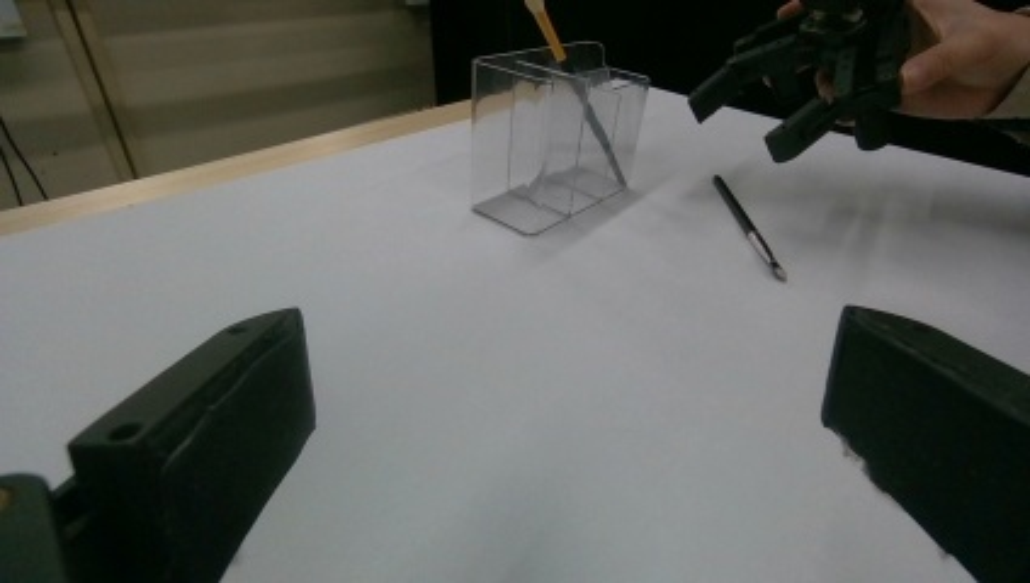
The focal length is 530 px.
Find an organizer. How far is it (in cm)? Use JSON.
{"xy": [559, 134], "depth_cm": 31.8}
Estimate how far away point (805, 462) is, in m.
0.213
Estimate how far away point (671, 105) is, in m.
0.632
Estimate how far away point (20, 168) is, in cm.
111.9
